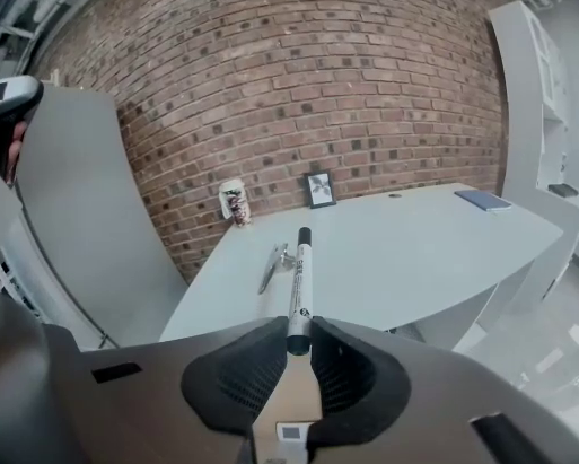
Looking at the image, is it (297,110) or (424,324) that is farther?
(297,110)

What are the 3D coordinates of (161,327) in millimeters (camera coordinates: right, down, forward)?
(-565, 416, 591)

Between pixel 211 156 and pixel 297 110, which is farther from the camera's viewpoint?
pixel 211 156

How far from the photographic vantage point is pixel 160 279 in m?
0.673

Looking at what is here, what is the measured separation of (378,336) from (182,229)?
0.930 meters

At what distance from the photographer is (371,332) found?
7.8 cm

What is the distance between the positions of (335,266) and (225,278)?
0.881ft

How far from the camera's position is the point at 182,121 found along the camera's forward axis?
1.883 ft

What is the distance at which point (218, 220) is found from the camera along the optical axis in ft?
2.540

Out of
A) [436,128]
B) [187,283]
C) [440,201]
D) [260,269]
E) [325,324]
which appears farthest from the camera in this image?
[187,283]

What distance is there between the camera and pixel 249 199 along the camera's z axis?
73.6 cm

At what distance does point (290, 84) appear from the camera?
53.3 centimetres

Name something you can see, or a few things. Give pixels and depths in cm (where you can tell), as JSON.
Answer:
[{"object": "white desk", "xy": [403, 254], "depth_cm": 32.9}, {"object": "white marker", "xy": [298, 285]}]

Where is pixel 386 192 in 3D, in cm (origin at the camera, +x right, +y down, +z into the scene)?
(45.9, -19.0, 72.6)

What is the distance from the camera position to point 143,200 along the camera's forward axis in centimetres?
71.1

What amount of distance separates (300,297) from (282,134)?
664 mm

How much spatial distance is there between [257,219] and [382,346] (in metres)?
0.701

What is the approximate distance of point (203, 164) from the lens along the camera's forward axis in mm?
660
